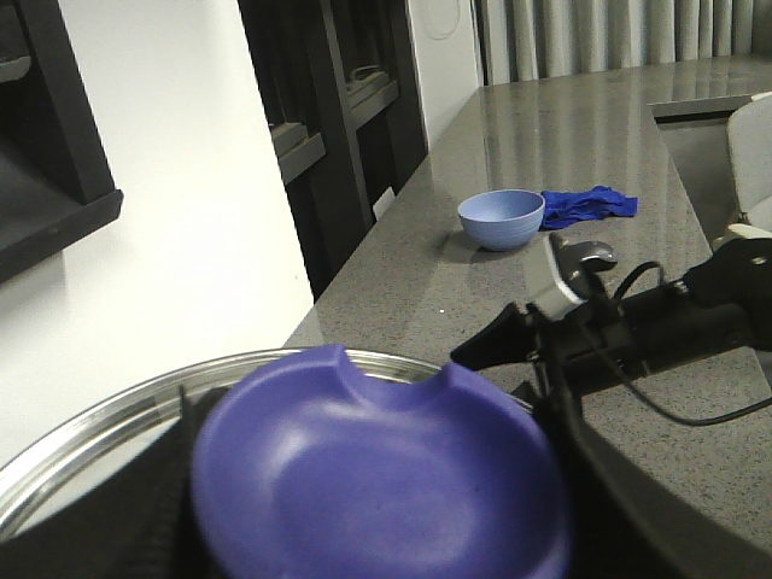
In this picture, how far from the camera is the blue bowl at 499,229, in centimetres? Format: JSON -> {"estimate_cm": 95.2}
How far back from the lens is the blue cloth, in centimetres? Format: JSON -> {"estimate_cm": 105.4}
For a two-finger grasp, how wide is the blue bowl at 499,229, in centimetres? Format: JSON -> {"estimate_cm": 12.9}
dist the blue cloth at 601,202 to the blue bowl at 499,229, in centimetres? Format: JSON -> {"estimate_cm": 23.0}
